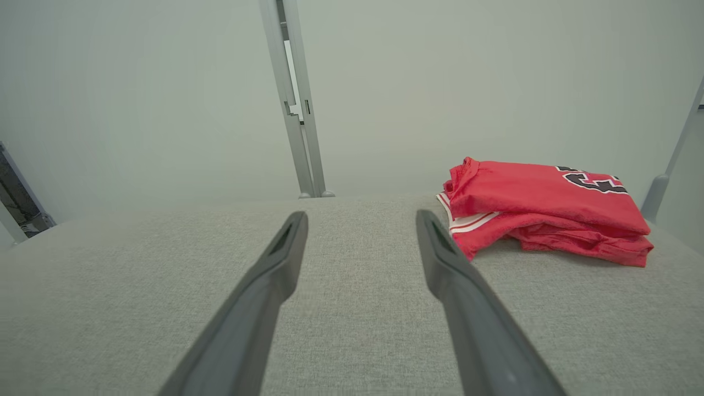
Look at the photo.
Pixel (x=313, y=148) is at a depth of seven hundred fifty-three millimetres.
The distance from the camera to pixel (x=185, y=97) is seven hundred eleven millimetres.
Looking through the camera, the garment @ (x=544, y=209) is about two hundred eighty-one millimetres away.
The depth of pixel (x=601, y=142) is six hundred seventy-seven millimetres.
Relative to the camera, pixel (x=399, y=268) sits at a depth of two hundred ninety-three millimetres.
